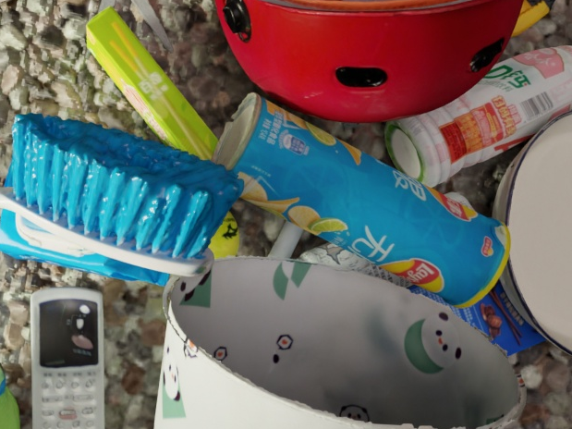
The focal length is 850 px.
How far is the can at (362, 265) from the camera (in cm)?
68.1
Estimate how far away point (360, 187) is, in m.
0.564
